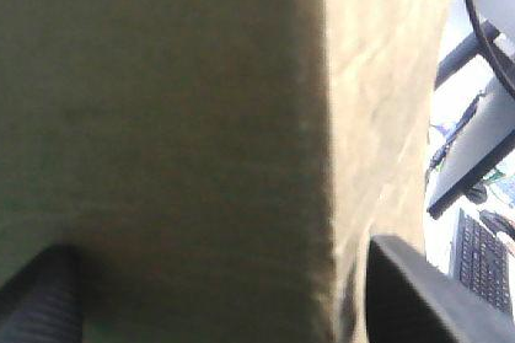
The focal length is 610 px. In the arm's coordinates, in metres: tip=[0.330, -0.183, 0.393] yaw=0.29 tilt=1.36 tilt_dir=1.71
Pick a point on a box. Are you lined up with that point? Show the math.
Box: at (135, 44)
Where the gripper would land if it went straight down: (222, 284)
Gap right in the picture ≈ -0.040 m
Gap up in the picture ≈ 0.003 m
Picture right, in the arm's axes = (cos(yaw), sin(yaw)) = (cos(0.29), sin(0.29)) = (0.958, 0.286)
Picture up, in the arm's axes = (-sin(yaw), cos(yaw)) = (-0.286, 0.958)
Move = gap right × picture right + gap up × picture up = -0.040 × (0.958, 0.286) + 0.003 × (-0.286, 0.958) = (-0.039, -0.009) m
Goal = tip + move = (0.330, -0.183) + (-0.039, -0.009) = (0.291, -0.192) m
Distance to move = √((-0.039)² + (-0.009)²) = 0.040 m
Lined up (within 0.02 m)? 0.040 ≥ 0.02, so no
